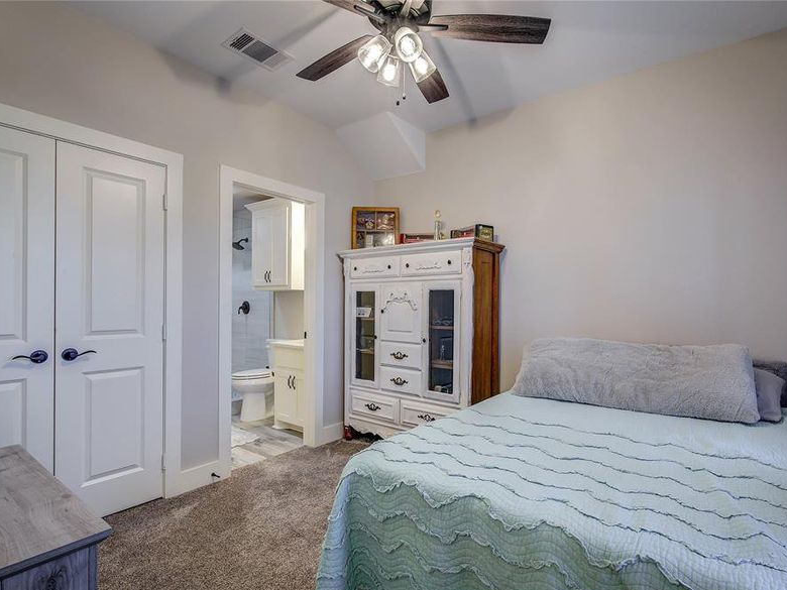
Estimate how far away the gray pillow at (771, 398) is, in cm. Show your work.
Opposite edges: (769, 371), (769, 422)
Real span ≈ 24.5 cm
Span in the image = 422 − 371 = 51 px
Focal length ≈ 410 px
Depth = focal length × real span ÷ span in the image = 410 × 24.5 ÷ 51 = 197.0 cm
